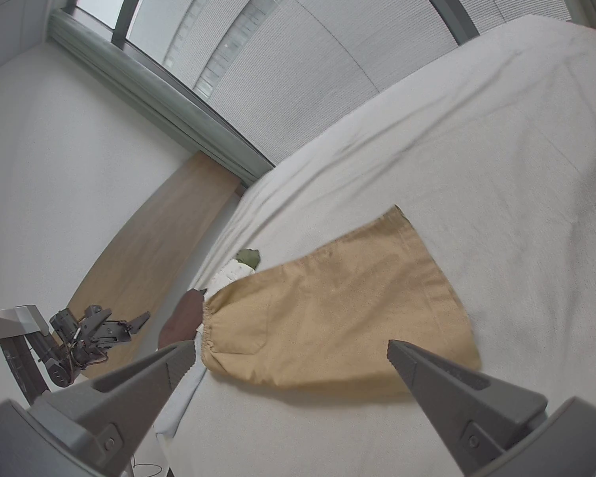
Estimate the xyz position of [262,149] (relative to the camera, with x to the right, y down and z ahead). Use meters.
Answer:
(-0.241, -0.612, 1.330)

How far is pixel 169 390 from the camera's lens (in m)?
0.060

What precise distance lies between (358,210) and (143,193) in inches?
48.92

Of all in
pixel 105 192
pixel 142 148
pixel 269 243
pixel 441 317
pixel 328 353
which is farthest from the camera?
pixel 142 148

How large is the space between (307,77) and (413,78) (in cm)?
55.8

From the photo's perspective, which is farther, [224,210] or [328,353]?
[224,210]

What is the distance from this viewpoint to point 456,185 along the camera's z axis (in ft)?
0.799

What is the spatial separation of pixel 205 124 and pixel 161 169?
409 millimetres

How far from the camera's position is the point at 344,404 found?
18.3 centimetres

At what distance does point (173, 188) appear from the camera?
3.631 ft

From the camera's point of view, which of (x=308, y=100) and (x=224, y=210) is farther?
(x=224, y=210)

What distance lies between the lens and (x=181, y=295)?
0.978 m

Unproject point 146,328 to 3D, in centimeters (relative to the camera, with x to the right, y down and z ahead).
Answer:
(-73.0, 43.5, 79.7)

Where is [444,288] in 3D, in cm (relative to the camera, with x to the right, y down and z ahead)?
(15.2, 5.1, 18.2)

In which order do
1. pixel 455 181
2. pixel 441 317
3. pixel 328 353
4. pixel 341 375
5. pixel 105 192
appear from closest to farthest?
pixel 441 317 < pixel 341 375 < pixel 328 353 < pixel 455 181 < pixel 105 192

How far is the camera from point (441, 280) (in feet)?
0.623

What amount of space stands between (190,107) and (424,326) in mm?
1496

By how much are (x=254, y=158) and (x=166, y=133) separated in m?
0.692

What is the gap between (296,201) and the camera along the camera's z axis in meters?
0.636

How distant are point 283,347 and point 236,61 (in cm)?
137.3

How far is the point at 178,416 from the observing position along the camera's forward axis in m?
0.347

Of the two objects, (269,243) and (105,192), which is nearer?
(269,243)

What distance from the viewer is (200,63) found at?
95.0 centimetres
